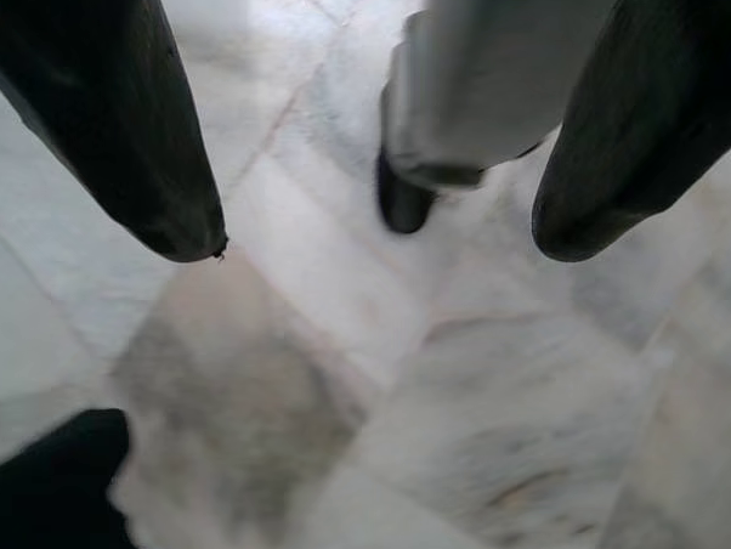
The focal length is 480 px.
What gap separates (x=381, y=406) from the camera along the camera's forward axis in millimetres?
586

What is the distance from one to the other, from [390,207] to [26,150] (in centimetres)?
45.1

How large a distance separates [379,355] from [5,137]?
52.9 centimetres

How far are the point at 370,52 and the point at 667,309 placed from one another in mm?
482

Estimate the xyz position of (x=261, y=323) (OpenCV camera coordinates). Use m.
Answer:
(-0.127, 0.059, 0.588)

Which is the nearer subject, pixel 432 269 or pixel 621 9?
pixel 621 9

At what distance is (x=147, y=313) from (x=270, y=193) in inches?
8.25

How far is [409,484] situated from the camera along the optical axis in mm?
583

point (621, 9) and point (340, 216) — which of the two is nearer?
point (621, 9)

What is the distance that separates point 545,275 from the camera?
593 mm

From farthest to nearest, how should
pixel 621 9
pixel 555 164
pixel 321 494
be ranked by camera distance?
pixel 321 494 → pixel 555 164 → pixel 621 9

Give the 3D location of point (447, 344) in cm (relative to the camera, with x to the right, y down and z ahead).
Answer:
(9.9, 8.5, 59.0)

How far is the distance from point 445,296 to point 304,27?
37.1cm

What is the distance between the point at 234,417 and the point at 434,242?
322mm

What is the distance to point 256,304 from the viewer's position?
588mm

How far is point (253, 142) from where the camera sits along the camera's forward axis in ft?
1.95

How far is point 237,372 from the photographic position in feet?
1.92

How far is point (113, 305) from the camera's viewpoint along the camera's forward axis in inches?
23.05

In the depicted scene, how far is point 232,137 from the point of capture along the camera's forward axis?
0.59 m

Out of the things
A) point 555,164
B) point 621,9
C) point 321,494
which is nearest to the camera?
point 621,9

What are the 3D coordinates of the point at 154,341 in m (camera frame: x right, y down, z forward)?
(-0.257, 0.082, 0.585)

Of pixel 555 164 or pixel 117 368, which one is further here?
pixel 117 368

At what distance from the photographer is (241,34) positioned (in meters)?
0.59
